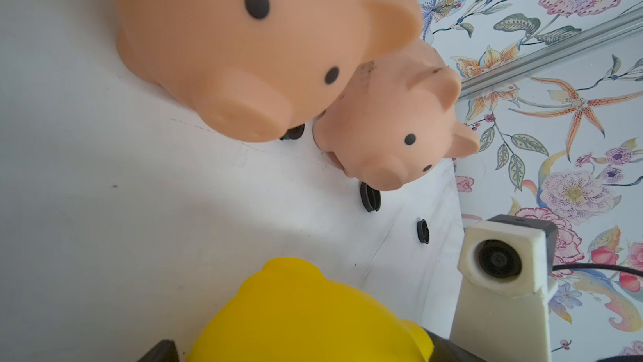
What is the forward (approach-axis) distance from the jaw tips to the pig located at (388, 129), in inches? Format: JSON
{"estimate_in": 4.7}
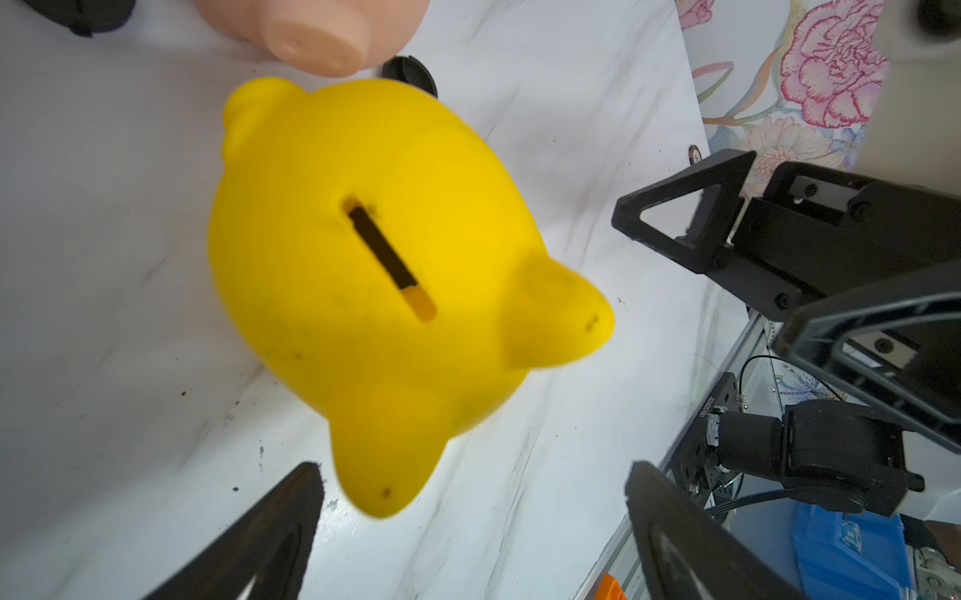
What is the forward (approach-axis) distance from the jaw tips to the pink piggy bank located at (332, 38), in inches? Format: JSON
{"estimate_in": 3.4}
